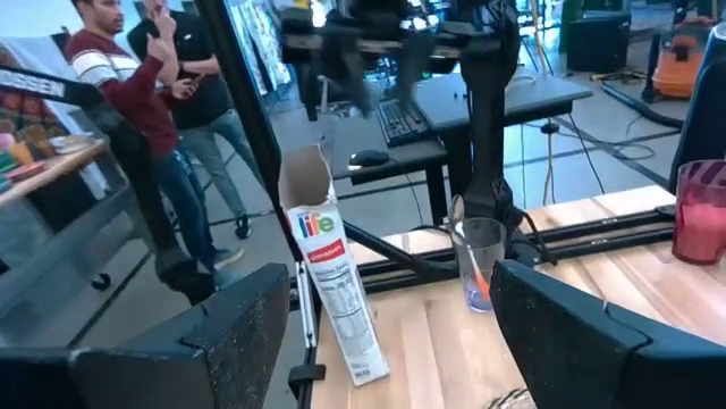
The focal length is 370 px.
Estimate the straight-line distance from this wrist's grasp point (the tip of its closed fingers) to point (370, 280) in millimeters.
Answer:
639

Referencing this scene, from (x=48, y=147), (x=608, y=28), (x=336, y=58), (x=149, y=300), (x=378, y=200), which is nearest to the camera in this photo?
(x=336, y=58)

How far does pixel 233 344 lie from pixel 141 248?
3277 mm

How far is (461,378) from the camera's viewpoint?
1.747 ft

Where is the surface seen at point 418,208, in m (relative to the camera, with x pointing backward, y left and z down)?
(-2.603, -0.410, 0.001)

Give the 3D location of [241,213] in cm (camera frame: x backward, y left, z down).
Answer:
(-279.7, 89.6, 3.5)

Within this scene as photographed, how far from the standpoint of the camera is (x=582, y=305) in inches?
2.95

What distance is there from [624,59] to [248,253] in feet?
14.513

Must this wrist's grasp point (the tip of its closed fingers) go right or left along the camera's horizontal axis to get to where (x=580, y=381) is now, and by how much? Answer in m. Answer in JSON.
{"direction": "right", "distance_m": 0.032}

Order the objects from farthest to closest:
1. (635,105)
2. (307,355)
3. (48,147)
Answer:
(635,105) > (48,147) > (307,355)

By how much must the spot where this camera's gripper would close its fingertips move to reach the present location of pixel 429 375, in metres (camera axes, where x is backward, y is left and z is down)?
(-0.438, -0.093, 0.229)

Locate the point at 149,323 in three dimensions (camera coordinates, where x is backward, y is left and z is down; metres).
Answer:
(-2.060, 1.180, 0.643)

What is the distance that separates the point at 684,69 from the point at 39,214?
4.367 meters

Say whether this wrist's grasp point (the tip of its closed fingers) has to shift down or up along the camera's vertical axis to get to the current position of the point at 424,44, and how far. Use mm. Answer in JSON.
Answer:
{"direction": "up", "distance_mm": 176}

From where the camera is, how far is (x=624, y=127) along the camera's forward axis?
2.973 meters

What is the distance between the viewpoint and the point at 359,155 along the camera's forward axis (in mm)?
1123

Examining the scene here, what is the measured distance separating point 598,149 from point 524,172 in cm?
64.4

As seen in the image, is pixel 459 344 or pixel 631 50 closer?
pixel 459 344

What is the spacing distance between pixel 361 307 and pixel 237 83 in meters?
0.372

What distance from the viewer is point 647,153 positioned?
256.2 cm

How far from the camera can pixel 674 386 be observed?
0.052 metres

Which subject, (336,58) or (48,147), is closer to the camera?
(336,58)

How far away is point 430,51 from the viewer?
370 mm

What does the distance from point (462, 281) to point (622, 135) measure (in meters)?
3.003

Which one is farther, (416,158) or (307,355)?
(416,158)

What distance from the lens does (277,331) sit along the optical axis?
93 mm

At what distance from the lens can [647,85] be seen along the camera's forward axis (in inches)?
126.61
